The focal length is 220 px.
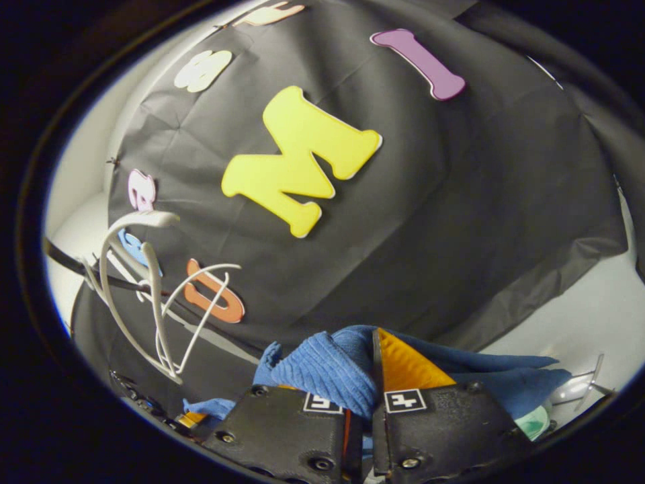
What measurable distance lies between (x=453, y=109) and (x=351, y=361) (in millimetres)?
582

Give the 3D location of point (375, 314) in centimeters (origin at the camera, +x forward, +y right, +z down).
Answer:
(68.1, 17.5, 28.4)

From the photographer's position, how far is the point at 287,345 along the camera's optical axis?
82.5 centimetres

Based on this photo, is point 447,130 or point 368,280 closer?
point 447,130

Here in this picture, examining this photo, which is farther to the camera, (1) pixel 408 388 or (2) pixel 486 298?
(2) pixel 486 298

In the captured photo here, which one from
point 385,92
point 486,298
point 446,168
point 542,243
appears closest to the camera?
point 385,92

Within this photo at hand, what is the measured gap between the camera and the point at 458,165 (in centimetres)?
42.5

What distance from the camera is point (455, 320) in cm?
78.5

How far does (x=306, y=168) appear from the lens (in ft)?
1.51

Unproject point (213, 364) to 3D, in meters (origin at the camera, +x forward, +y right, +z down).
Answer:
(0.697, -0.505, 0.571)

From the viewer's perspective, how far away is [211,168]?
1.663 ft

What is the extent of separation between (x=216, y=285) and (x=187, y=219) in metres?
0.28

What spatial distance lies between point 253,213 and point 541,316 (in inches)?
51.56

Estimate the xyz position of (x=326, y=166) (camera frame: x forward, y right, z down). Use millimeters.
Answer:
(455, 4, -190)

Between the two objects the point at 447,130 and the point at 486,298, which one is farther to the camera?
the point at 486,298

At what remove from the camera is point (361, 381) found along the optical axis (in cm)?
7.1

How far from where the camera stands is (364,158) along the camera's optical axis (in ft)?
1.43

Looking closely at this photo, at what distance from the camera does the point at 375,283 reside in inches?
23.91

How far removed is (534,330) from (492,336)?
0.26 metres

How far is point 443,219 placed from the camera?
0.50 meters

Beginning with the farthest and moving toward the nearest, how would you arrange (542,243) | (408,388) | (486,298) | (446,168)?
1. (486,298)
2. (542,243)
3. (446,168)
4. (408,388)

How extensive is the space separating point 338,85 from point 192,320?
3.738 feet

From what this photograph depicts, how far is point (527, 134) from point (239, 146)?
2.617ft
